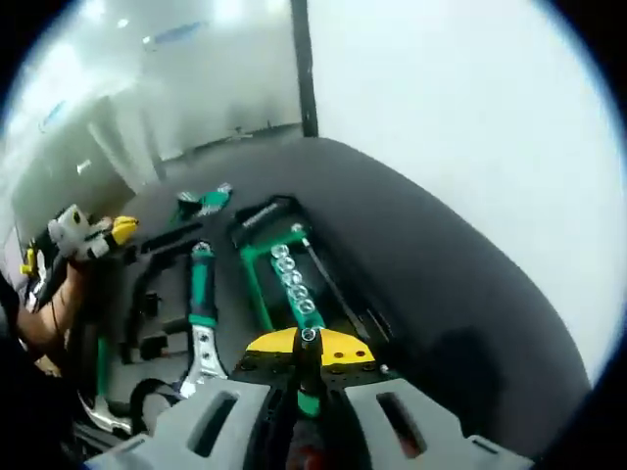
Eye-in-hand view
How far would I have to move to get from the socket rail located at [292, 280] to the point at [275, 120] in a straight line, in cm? 70.0 cm
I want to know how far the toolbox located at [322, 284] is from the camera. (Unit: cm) 17.0 cm
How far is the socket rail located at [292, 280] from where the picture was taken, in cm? 17.4 cm
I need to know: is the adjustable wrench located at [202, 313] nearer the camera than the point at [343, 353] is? no
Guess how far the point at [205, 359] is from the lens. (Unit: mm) 117 mm
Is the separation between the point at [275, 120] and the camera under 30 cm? no
